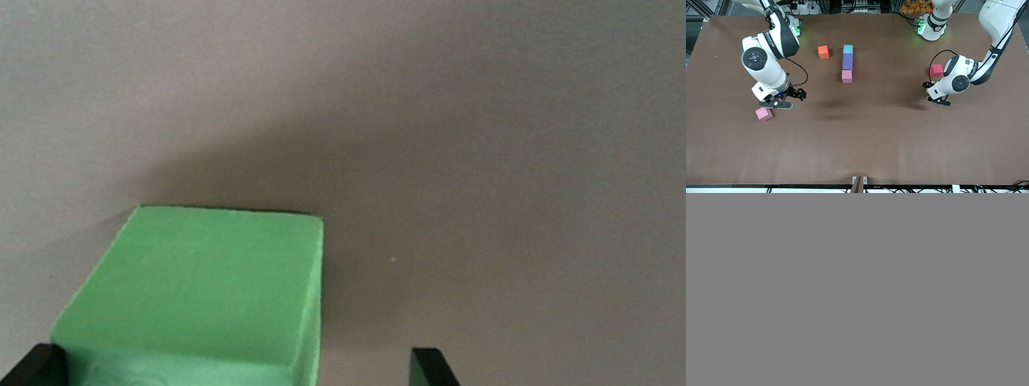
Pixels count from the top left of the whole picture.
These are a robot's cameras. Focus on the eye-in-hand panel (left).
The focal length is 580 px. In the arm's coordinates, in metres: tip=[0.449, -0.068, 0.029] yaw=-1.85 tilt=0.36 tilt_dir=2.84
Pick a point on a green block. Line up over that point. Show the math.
Green block: at (198, 361)
Where the gripper would land: (240, 377)
Error right in the image ≈ -0.006 m
Error up in the image ≈ 0.029 m
Image right, in the arm's axes = (cos(yaw), sin(yaw)) = (cos(-1.85), sin(-1.85)) = (-0.276, -0.961)
Image up, in the arm's axes = (-sin(yaw), cos(yaw)) = (0.961, -0.276)
Move = error right * image right + error up * image up = -0.006 * (-0.276, -0.961) + 0.029 * (0.961, -0.276) = (0.030, -0.002) m
New position = tip + move = (0.449, -0.068) + (0.030, -0.002) = (0.479, -0.070) m
Length of the move = sqrt(0.030^2 + (-0.002)^2) = 0.030 m
Lined up before the move (within 0.02 m)? 0.030 >= 0.02, so no
